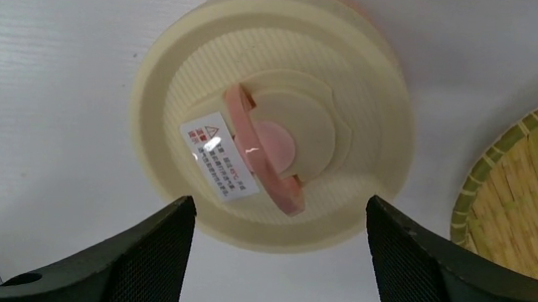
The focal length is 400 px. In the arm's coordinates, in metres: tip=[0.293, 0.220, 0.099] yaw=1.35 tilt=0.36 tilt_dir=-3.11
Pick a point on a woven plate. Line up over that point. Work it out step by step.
Woven plate: pixel (532, 210)
Going straight down, the gripper lands at: (281, 182)
Error right in the picture ≈ 0.139 m
Error up in the picture ≈ -0.049 m
Picture right, in the arm's axes = (cos(yaw), sin(yaw)) = (cos(1.35), sin(1.35)) = (0.219, 0.976)
Picture up, in the arm's axes = (-sin(yaw), cos(yaw)) = (-0.976, 0.219)
Move = error right · picture right + error up · picture up = 0.139 · (0.219, 0.976) + (-0.049) · (-0.976, 0.219) = (0.078, 0.125) m
Goal = tip + move = (0.293, 0.220) + (0.078, 0.125) = (0.371, 0.345) m
Distance to move = √(0.078² + 0.125²) = 0.147 m
Lined up before the move (within 0.02 m)? 0.147 ≥ 0.02, so no
